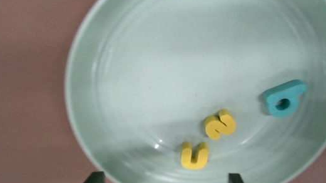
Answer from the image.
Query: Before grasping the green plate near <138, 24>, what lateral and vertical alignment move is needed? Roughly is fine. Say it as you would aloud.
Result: two centimetres to the left, then eleven centimetres up
